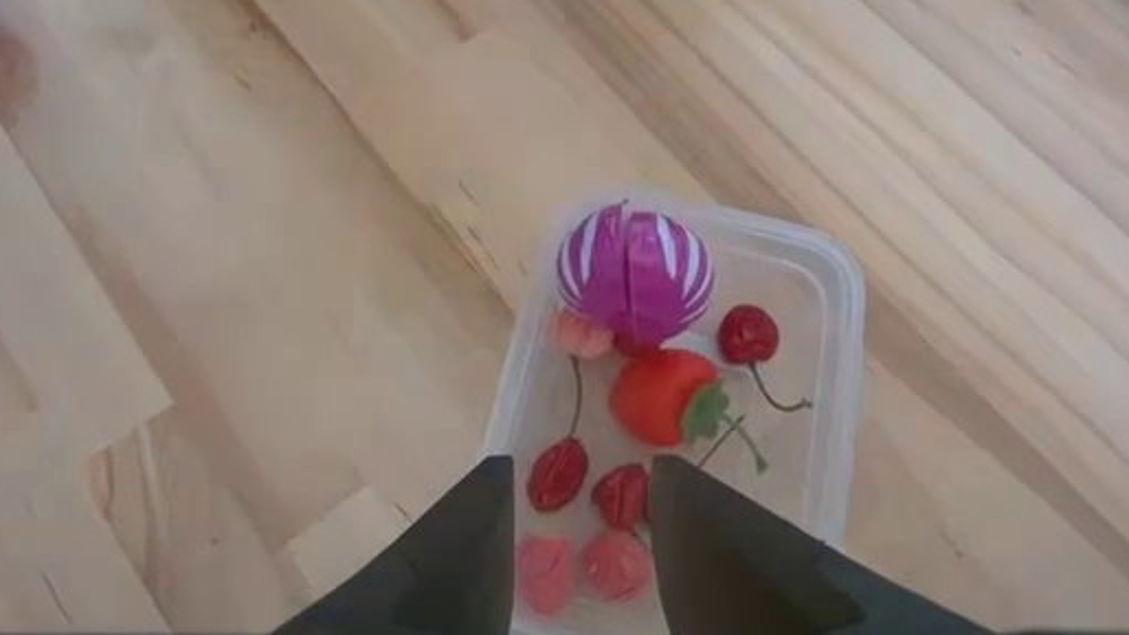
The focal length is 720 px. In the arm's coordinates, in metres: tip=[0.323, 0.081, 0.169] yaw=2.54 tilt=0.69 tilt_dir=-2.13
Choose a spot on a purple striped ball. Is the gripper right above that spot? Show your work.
Purple striped ball: pixel (638, 271)
Spot straight below the gripper: (569, 554)
Error right in the picture ≈ 0.023 m
Error up in the picture ≈ 0.086 m
Picture right, in the arm's axes = (cos(yaw), sin(yaw)) = (cos(2.54), sin(2.54)) = (-0.824, 0.566)
Picture up, in the arm's axes = (-sin(yaw), cos(yaw)) = (-0.566, -0.824)
Move = error right * picture right + error up * picture up = 0.023 * (-0.824, 0.566) + 0.086 * (-0.566, -0.824) = (-0.068, -0.058) m
Target = tip + move = (0.323, 0.081) + (-0.068, -0.058) = (0.255, 0.023) m
Length of the move = sqrt((-0.068)^2 + (-0.058)^2) = 0.089 m
Lined up (within 0.02 m)? 0.089 >= 0.02, so no
